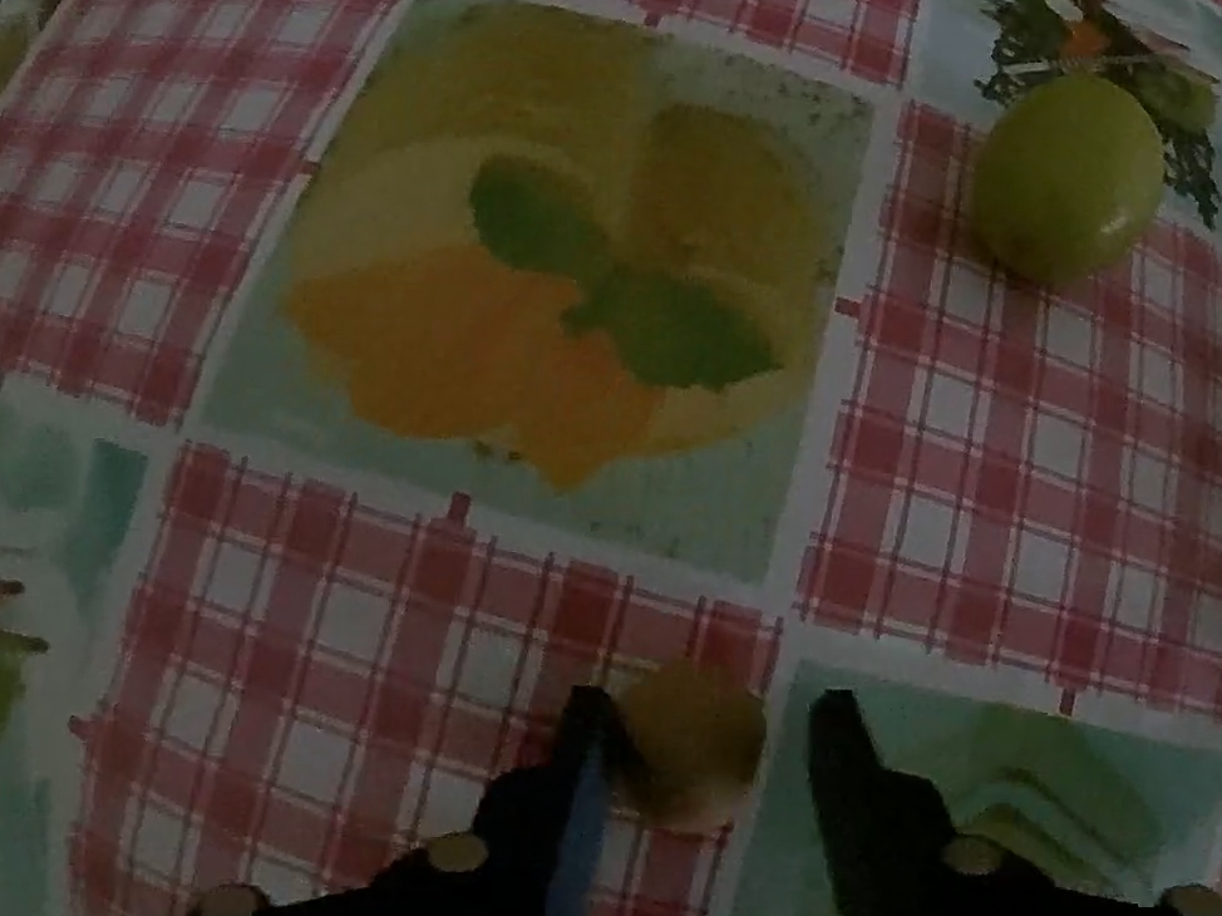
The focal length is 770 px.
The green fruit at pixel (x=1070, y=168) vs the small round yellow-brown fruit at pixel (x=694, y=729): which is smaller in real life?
The small round yellow-brown fruit.
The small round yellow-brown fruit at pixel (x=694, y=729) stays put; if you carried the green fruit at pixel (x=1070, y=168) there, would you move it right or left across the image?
Left.
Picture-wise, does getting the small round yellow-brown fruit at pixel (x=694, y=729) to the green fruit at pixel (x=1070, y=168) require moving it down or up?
Up.
